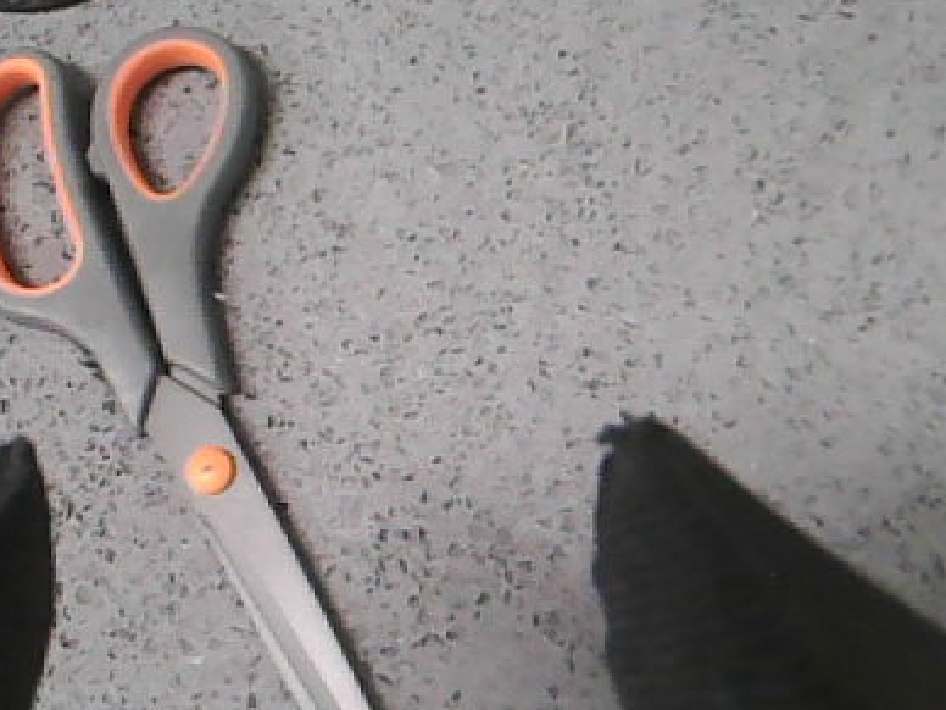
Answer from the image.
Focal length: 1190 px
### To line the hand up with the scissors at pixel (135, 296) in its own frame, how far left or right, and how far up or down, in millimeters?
left 42, down 44

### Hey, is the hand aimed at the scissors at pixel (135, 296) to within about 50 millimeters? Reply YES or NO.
NO.

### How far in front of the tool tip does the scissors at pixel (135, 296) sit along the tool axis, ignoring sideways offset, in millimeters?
145

